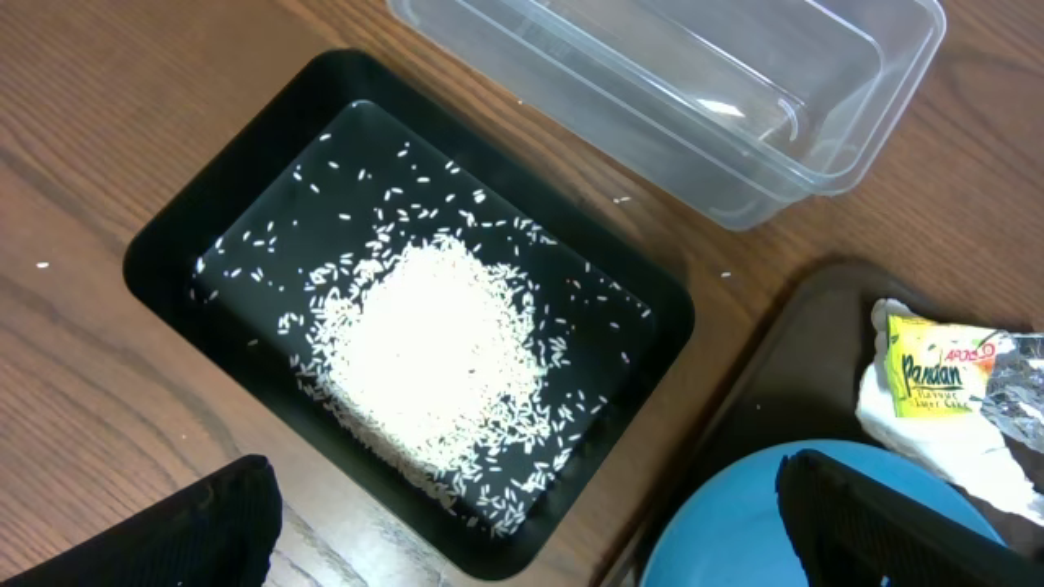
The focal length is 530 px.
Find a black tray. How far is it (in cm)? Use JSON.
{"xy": [346, 98], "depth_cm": 34.1}
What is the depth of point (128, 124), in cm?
34.0
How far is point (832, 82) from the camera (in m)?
0.340
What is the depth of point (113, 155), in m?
0.335
